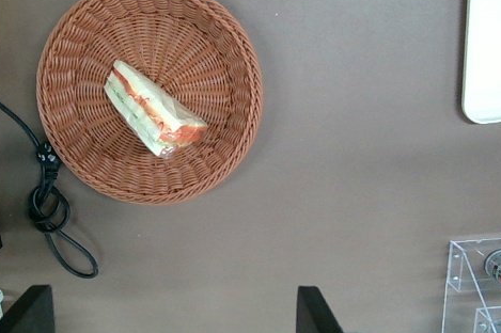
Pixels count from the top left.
**For the next grasp on the sandwich, shift left or shift right?**
left

**The sandwich — how far ahead of the fingertips along the approach axis? [cm] No need to be exact. Digits only.**
35

**Up or down from the gripper's aim in the wrist cam: how far to the sandwich? [cm] No need to be exact. Digits only. Positive means up.**
6

